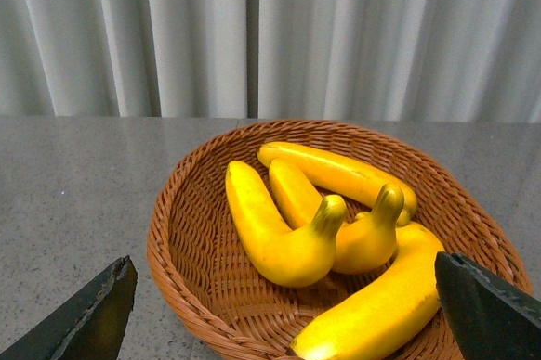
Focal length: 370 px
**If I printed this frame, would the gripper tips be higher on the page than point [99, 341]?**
yes

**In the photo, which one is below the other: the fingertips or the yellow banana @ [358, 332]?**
the yellow banana @ [358, 332]

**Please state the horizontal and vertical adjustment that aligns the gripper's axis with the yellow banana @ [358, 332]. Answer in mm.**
57 millimetres to the right; 110 millimetres down

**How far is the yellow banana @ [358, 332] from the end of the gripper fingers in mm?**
140 millimetres

